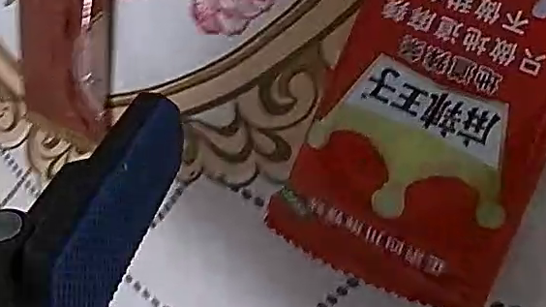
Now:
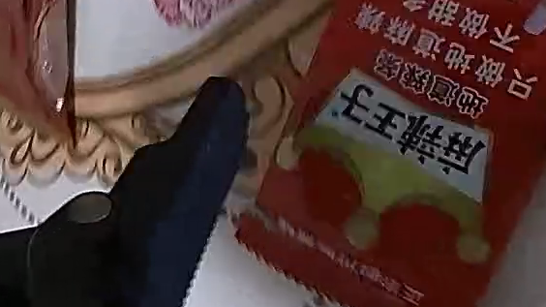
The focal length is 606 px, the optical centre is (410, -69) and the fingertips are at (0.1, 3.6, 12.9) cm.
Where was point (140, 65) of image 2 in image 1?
[178, 75]
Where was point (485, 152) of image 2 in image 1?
[501, 124]
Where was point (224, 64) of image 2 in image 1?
[262, 66]
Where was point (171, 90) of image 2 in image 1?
[208, 96]
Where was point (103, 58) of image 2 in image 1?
[140, 71]
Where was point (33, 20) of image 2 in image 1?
[74, 39]
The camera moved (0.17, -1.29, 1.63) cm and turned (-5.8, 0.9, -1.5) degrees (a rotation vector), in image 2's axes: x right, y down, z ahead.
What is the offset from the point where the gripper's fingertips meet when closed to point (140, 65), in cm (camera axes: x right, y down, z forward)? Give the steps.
In image 1: (178, 75)
Lens distortion: large, but it mostly cancels out here
With the camera's turn undone = (178, 75) rotated by (5.8, -0.9, 1.5) degrees = (168, 6)
Shift in y = 6 − 65 = -59 px
Pixels from centre = 6 − (-69) = 75 px
Depth = (focal length × move down − pixels from centre × move ahead) ÷ shift = (606 × (-1.29) − 75 × 1.63) ÷ (-59) = (-781.74 − 122.25) ÷ (-59) = -903.99 ÷ (-59) = 15.3 cm
Right of the camera ≈ -7.5 cm
Down from the camera ≈ 3.7 cm
Offset = (right, down, depth) − fingertips = (-7.5, 3.7, 15.3) − (0.1, 3.6, 12.9) = (-7.6, 0.1, 2.4) cm
Would closing now pinch that exact spot? no
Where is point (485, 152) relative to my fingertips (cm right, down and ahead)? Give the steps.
In image 1: (501, 124)
Lens distortion: large, but it mostly cancels out here
With the camera's turn undone = (501, 124) rotated by (5.8, -0.9, 1.5) degrees = (485, 60)
Shift in y = 60 − 152 = -92 px
Pixels from centre = 60 − (-69) = 129 px
Depth = (focal length × move down − pixels from centre × move ahead) ÷ shift = (606 × (-1.29) − 129 × 1.63) ÷ (-92) = (-781.74 − 210.27) ÷ (-92) = -992.01 ÷ (-92) = 10.8 cm
Right of the camera ≈ 1.4 cm
Down from the camera ≈ 4.2 cm
Offset = (right, down, depth) − fingertips = (1.4, 4.2, 10.8) − (0.1, 3.6, 12.9) = (1.3, 0.6, -2.1) cm
Would closing now pinch that exact spot? yes
